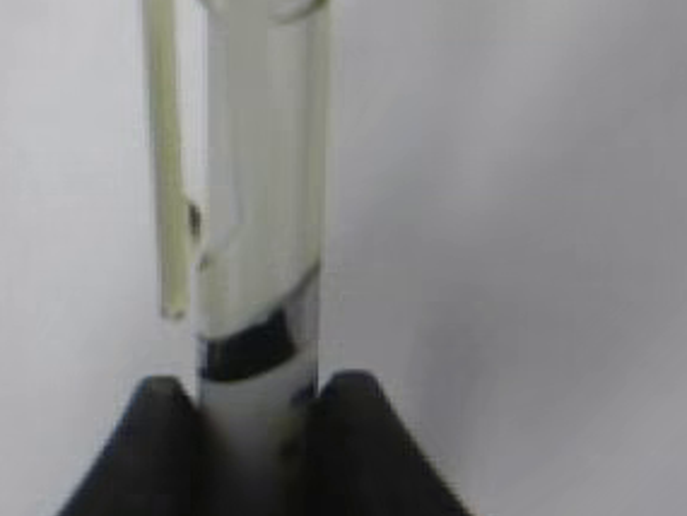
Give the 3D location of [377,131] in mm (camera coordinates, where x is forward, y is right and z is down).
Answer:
(202, 6, -22)

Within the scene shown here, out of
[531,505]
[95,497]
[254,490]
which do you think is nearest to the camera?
[95,497]

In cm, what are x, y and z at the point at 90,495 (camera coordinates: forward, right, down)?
(9.3, -2.0, 1.9)

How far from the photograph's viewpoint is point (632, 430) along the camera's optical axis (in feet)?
0.71

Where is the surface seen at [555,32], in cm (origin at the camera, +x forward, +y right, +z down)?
(19.8, 3.5, -3.8)

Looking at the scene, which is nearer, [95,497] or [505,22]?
[95,497]

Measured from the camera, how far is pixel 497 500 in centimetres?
21.9

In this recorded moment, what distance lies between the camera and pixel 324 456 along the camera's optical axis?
0.338 feet

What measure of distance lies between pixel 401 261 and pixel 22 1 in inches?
3.08

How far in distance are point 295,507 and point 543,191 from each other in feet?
0.34

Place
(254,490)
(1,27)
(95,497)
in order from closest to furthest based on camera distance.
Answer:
(95,497) → (254,490) → (1,27)

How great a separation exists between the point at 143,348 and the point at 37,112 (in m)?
0.05

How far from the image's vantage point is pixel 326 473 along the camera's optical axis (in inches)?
4.00

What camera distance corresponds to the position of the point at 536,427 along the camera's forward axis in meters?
0.22

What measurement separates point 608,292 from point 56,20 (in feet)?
0.35

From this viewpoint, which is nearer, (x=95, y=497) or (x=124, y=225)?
(x=95, y=497)

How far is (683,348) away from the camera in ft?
0.70

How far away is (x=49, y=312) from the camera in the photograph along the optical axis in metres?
0.21

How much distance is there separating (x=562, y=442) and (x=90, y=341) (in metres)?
0.09

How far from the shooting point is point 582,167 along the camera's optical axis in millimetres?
204

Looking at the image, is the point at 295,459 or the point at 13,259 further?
the point at 13,259

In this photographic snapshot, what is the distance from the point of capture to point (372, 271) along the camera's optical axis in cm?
20.6

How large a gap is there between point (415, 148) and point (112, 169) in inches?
2.06
